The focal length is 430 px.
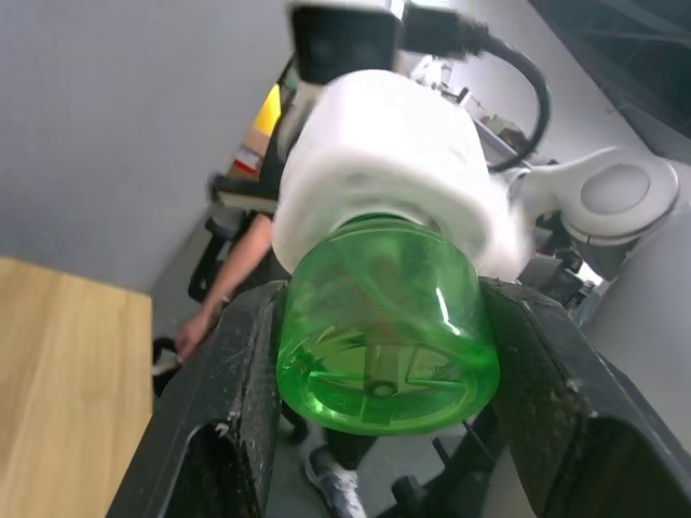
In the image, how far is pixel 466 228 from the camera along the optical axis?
103mm

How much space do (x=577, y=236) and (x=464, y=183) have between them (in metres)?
0.245

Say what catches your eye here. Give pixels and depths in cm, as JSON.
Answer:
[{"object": "green liquid bottle", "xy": [381, 329], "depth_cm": 7.8}]

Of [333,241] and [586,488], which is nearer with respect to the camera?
[586,488]

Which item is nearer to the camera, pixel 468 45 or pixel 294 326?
pixel 294 326

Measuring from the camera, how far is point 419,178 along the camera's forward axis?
96 millimetres

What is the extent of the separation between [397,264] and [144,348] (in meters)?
0.432

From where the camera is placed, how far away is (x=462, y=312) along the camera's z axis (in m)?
0.083

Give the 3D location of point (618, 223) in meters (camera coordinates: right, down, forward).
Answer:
(0.180, -0.023, 0.276)

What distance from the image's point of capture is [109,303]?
473 millimetres

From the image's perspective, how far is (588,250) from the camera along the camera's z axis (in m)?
0.305

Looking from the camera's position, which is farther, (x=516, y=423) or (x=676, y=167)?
(x=676, y=167)

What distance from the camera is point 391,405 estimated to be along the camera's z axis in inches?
3.61

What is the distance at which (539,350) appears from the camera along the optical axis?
0.068 metres

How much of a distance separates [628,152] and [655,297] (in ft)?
0.319

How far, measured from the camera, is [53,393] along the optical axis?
346mm

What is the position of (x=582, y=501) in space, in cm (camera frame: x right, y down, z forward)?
(3.6, 3.6, 6.3)

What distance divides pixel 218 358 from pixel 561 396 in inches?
2.07
